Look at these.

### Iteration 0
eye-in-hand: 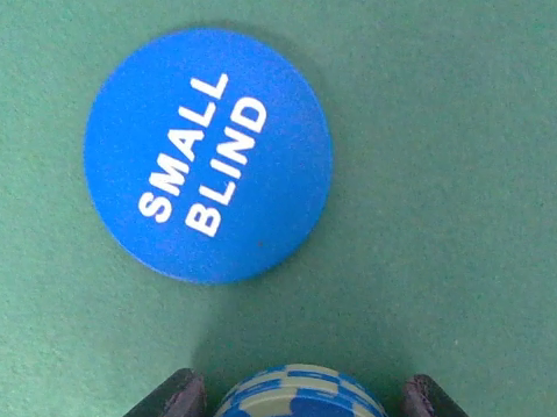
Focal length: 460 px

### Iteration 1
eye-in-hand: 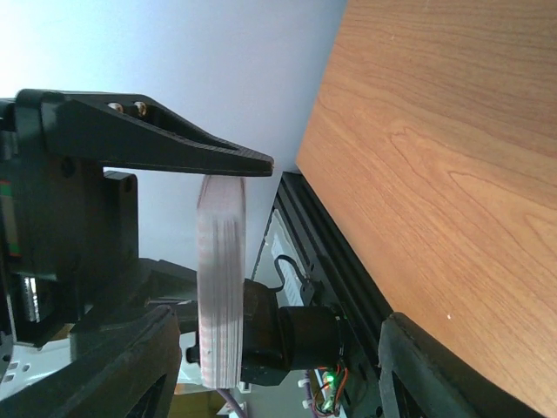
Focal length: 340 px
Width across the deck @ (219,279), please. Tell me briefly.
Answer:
About 1.3cm.
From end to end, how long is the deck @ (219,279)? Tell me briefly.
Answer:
close to 7.2cm
